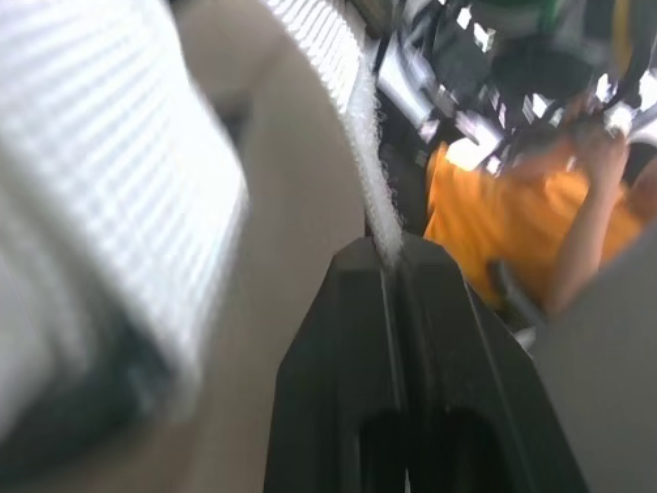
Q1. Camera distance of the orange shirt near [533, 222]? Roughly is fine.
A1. about 0.94 m

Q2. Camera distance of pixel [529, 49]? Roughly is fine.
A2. about 0.26 m

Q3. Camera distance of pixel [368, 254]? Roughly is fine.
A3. about 0.08 m

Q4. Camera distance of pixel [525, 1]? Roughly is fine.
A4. about 0.24 m

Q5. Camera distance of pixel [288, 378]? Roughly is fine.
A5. about 0.06 m

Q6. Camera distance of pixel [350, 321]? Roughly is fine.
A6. about 0.07 m

